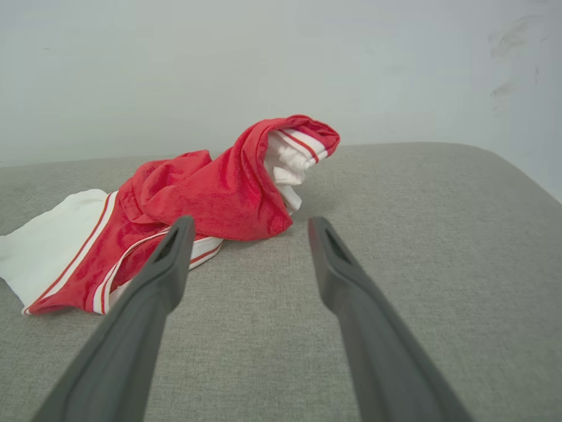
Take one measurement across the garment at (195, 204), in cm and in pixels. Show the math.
Physical size ≈ 32.5 cm
Opposite edges: (12, 288), (338, 139)
Apparent size = √((338 − 12)² + (288 − 139)²) = 358 px
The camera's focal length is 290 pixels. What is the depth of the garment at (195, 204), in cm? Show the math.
Distance = focal length × physical size ÷ apparent size = 290 × 32.5 ÷ 358 = 26.3 cm
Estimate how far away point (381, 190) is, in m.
0.331
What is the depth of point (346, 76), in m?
0.525
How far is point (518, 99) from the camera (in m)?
0.530
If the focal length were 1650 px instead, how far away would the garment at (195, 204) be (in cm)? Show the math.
Distance = focal length × physical size ÷ apparent size = 1650 × 32.5 ÷ 358 = 149.8 cm
